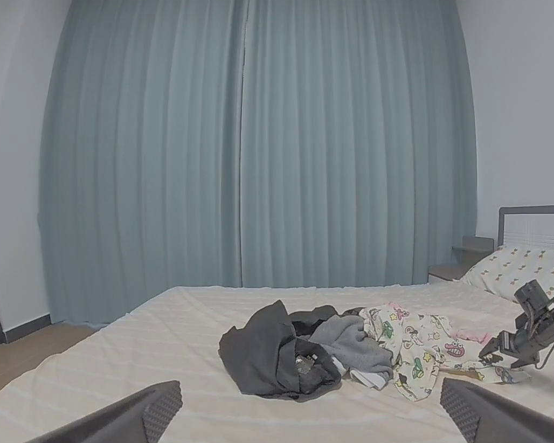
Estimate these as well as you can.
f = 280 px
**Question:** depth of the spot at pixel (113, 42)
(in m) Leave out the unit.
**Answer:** 1.856

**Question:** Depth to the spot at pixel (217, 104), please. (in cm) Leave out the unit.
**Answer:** 180.3

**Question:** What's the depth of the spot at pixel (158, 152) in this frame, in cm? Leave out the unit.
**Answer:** 182.9

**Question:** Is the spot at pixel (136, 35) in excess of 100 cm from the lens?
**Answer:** yes

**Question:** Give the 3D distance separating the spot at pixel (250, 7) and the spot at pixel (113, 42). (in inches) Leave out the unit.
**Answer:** 42.6

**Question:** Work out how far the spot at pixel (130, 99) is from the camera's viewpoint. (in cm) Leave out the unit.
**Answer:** 184.2

